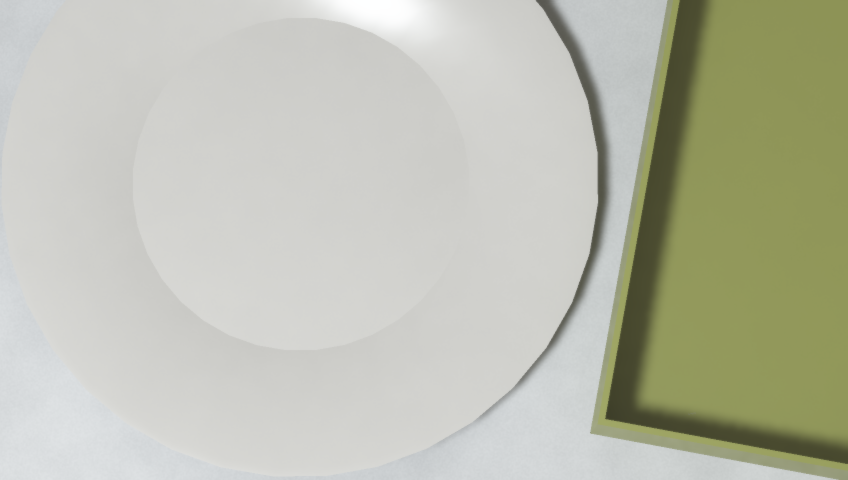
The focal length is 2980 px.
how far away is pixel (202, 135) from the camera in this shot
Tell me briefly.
Maybe 101.1 cm.
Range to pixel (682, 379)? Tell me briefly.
That's 100.2 cm.
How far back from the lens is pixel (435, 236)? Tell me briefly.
It's roughly 100.7 cm from the lens.
